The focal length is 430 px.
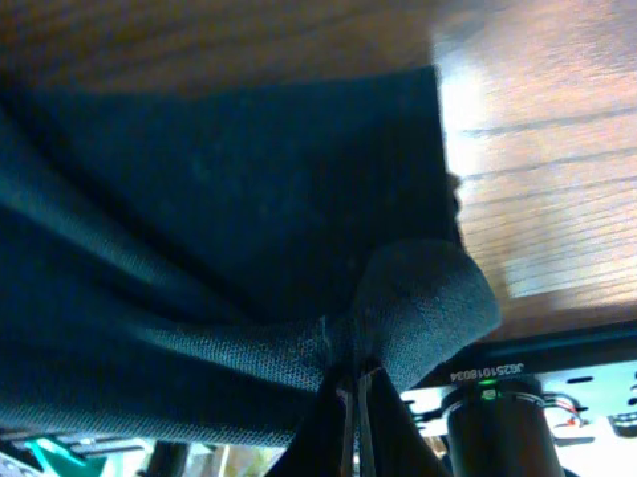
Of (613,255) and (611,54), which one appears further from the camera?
(613,255)

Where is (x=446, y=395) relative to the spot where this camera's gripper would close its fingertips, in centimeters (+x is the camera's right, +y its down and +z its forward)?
(7.7, 6.9, 18.3)

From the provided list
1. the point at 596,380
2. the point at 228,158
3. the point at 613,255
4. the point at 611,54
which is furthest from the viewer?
the point at 596,380

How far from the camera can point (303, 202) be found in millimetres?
213

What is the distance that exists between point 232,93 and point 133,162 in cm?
6.2

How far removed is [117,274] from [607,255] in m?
0.262

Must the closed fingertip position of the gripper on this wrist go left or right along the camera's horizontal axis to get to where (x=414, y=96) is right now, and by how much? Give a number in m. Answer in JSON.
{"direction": "right", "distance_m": 0.032}

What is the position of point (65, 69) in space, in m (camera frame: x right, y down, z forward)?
(-0.101, -0.068, 0.180)

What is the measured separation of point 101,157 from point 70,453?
1.097ft

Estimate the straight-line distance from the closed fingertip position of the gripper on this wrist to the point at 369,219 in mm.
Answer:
130

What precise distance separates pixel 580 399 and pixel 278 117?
25.7cm

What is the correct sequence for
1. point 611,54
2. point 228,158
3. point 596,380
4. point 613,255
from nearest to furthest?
point 611,54
point 228,158
point 613,255
point 596,380

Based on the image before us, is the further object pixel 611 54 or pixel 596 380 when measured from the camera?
pixel 596 380

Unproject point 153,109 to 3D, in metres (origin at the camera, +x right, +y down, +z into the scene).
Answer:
(-0.070, -0.055, 0.188)

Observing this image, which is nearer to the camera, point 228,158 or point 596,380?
point 228,158

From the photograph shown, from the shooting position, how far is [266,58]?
0.169m

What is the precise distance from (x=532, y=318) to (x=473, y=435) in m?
0.081

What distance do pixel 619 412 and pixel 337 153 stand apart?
263 millimetres

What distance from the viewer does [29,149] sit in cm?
20.5

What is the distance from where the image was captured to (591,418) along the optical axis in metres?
0.283

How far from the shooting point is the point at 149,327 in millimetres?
229

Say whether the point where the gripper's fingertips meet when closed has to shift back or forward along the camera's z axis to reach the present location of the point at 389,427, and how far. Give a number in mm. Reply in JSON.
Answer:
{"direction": "back", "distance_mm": 28}

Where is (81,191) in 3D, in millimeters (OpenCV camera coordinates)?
(-116, -23, 220)

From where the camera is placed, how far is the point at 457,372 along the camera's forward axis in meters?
0.271

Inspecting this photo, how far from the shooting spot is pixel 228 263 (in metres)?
0.239

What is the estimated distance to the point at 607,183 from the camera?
192 mm

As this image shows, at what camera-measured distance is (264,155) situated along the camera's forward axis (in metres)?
0.198
